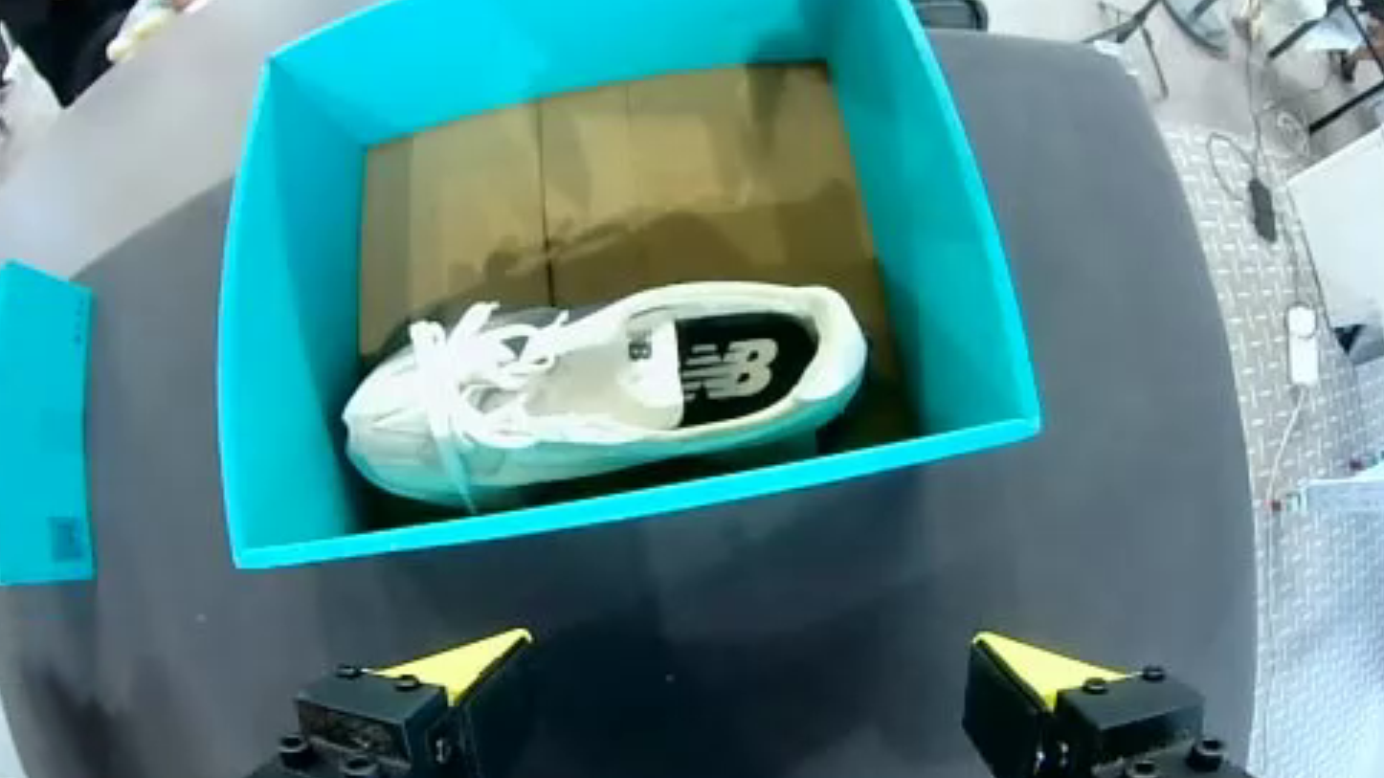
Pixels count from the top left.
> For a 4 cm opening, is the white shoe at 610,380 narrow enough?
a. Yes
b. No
b.
